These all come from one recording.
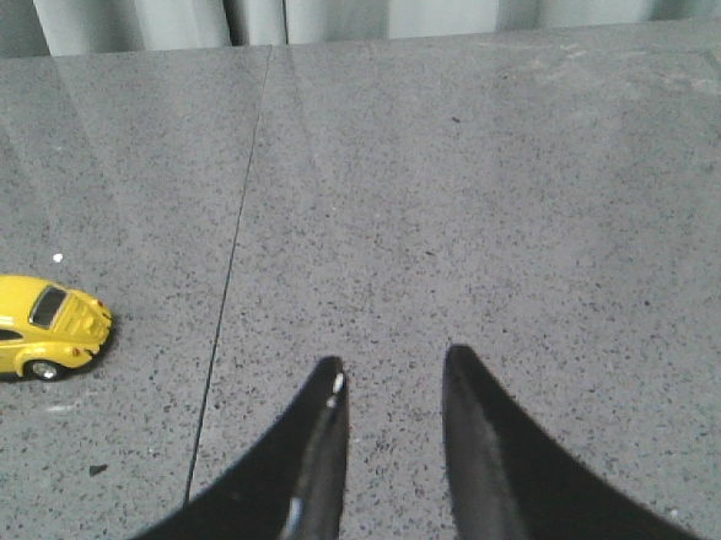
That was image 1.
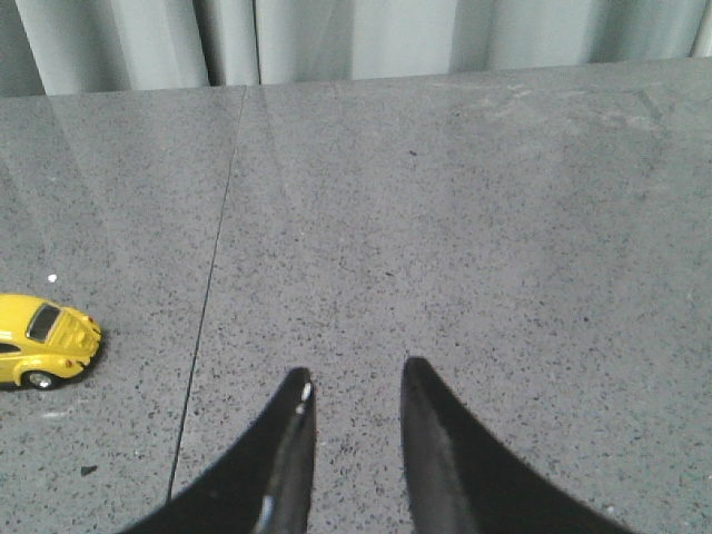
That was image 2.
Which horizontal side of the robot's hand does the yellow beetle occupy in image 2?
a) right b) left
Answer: b
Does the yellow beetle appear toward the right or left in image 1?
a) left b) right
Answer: a
